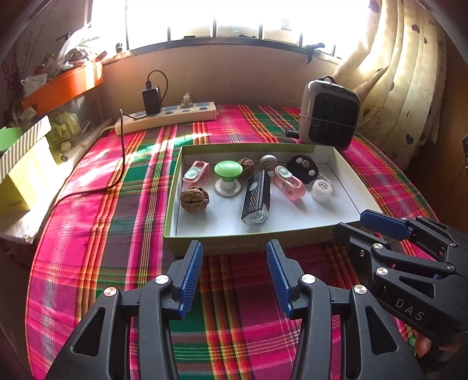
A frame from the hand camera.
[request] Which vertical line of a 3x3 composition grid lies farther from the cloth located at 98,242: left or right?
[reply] right
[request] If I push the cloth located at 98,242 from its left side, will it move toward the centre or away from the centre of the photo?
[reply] toward the centre
